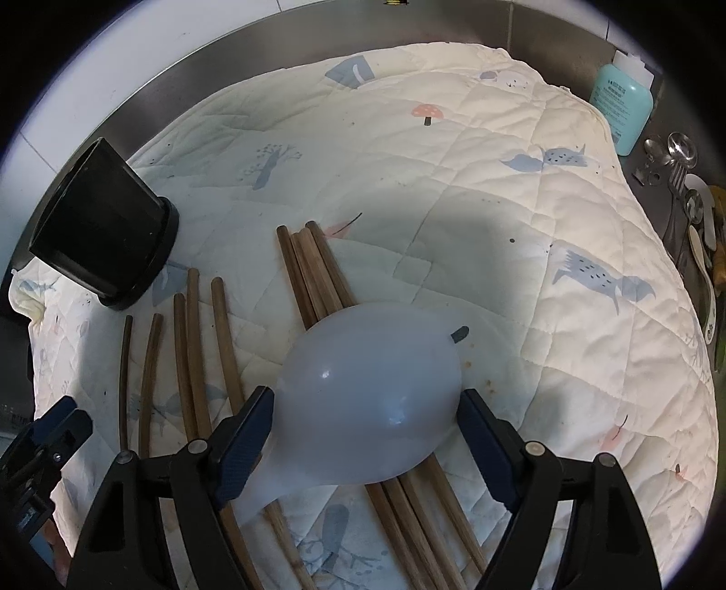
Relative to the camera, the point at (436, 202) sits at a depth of 156 mm.
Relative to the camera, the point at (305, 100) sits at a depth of 212 mm.
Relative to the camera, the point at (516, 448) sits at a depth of 69 mm.
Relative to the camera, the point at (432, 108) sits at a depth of 189 mm.
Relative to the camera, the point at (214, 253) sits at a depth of 172 mm.
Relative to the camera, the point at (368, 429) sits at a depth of 104 mm.
